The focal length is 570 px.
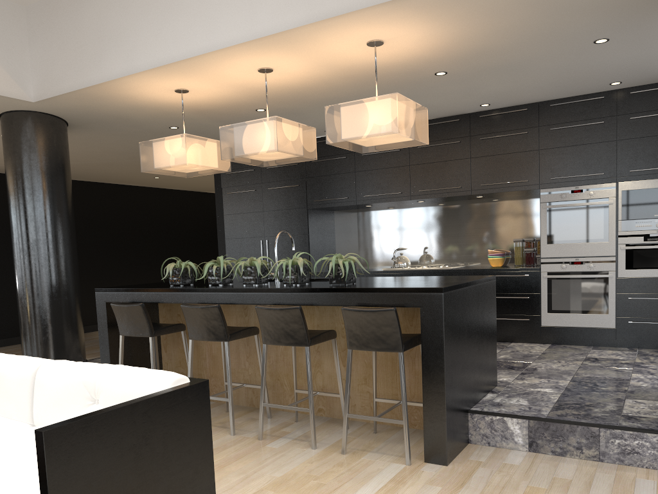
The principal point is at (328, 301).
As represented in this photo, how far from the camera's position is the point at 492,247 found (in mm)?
6874

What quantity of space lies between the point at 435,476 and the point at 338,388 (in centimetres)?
109

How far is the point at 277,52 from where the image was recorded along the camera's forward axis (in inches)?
160

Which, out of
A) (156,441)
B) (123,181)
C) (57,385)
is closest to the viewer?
(156,441)

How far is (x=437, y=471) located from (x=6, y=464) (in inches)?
87.2

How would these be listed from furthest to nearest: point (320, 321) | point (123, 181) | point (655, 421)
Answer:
point (123, 181) → point (320, 321) → point (655, 421)

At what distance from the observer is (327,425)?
14.0 ft

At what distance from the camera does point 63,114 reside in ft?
18.2

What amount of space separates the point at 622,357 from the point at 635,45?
8.63 ft

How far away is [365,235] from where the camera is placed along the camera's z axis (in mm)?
7729

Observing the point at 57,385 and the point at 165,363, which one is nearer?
the point at 57,385

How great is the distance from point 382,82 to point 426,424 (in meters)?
3.02

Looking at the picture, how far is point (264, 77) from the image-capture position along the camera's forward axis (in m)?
4.64

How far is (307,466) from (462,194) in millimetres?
3929

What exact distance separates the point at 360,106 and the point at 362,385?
6.56 ft

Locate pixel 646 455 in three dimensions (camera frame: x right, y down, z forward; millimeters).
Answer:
(1802, 876, 3223)

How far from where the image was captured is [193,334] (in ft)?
14.0

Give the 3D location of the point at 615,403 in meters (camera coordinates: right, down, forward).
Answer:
(1.90, 0.68, 3.76)

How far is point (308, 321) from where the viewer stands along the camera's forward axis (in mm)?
4486

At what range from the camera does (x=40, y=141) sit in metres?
5.43

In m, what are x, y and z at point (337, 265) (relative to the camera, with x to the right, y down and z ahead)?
(0.06, -0.25, 3.90)

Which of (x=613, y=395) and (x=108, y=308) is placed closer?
(x=613, y=395)

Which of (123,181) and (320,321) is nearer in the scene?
(320,321)
